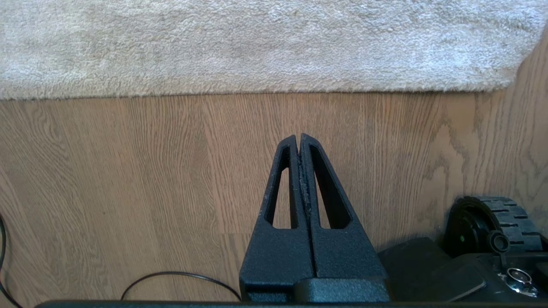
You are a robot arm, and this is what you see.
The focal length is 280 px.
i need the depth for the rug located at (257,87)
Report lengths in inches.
About 16.8 in
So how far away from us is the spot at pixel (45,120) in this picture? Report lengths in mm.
About 472 mm
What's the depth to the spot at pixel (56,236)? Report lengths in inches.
About 22.8 in
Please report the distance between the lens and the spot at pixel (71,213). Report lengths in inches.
About 21.8 in
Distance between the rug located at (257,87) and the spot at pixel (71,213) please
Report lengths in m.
About 0.458 m
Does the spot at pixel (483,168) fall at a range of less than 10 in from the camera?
No
